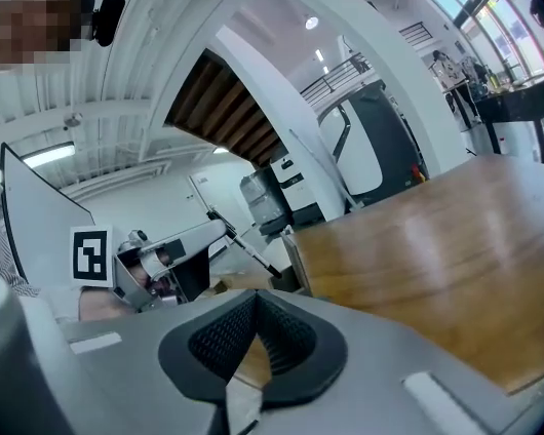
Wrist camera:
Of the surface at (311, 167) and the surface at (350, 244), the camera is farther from the surface at (311, 167).
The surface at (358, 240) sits 0.39m from the camera.
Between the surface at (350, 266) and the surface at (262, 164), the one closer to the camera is the surface at (350, 266).
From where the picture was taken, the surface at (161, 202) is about 2.63m away.
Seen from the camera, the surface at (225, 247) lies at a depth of 3.46m.
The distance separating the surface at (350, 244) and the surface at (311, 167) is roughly 0.90m.
